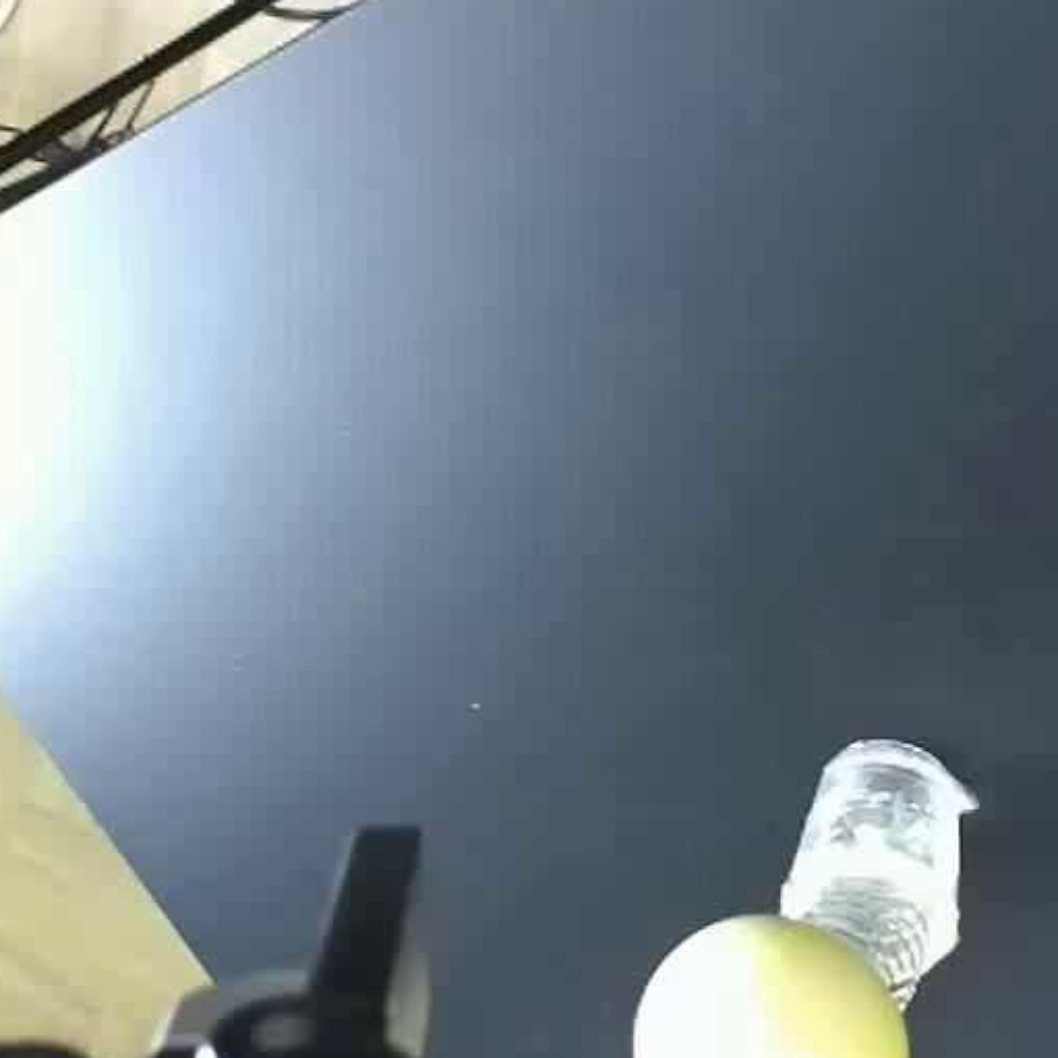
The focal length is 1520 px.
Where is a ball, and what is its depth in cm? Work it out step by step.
Location: (765, 1027)
Endpoints: (634, 1053), (907, 1053)
Span in the image = 907 − 634 = 273 px
True span ≈ 7.0 cm
Depth = focal length × true span ÷ span in the image = 1520 × 7.0 ÷ 273 = 39.0 cm
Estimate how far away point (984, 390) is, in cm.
45.4
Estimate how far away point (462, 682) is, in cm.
56.8
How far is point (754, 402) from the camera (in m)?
0.476
